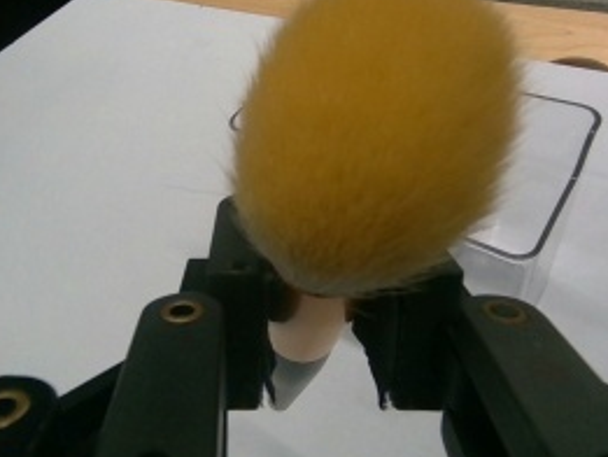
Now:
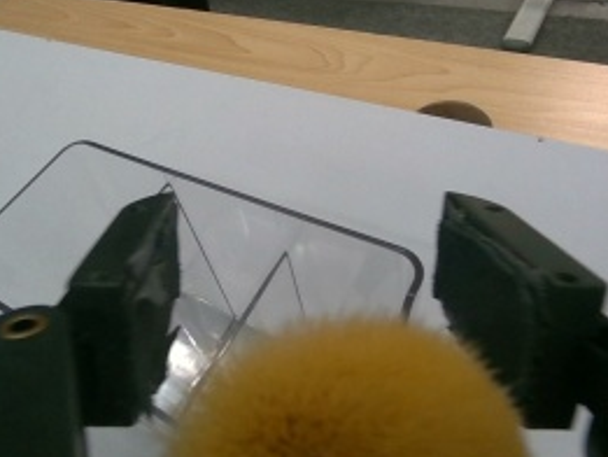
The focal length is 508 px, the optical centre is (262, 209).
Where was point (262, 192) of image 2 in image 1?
hidden
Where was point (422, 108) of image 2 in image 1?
[552, 61]
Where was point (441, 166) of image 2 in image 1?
hidden
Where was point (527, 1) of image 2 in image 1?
out of view
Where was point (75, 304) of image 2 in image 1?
on the gripper
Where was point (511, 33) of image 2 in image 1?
out of view
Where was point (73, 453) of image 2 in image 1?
on the gripper
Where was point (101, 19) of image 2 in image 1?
out of view
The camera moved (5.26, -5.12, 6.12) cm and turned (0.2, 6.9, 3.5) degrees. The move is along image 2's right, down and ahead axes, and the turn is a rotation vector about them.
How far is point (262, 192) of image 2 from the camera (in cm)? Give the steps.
Same point in image 1: hidden, so can't triangulate
Estimated depth: about 28.6 cm
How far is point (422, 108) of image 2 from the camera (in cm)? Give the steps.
Same point in image 1: (552, 61)
Lens distortion: small
With the camera's turn undone = (552, 61) rotated by (-0.2, -6.9, -3.5) degrees = (467, 57)
Parallax in y = 57 - 108 = -51 px
Pixels from centre = 57 - 209 = -152 px
Depth = (focal length * move down - pixels from centre * move ahead) / parallax = (508 * (-5.12) - (-152) * 6.12) / (-51) = (-2600.96 - (-930.24)) / (-51) = -1670.72 / (-51) = 32.8 cm
